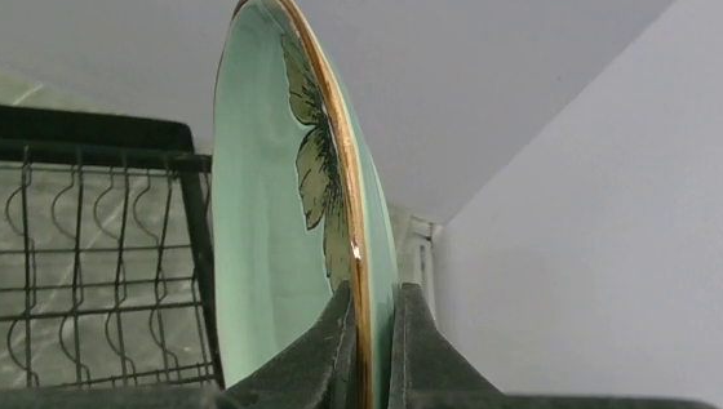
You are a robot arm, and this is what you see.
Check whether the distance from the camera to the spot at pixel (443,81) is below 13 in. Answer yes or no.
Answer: no
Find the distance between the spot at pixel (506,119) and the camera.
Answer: approx. 26.4 in
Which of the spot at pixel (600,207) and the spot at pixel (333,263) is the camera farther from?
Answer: the spot at pixel (600,207)
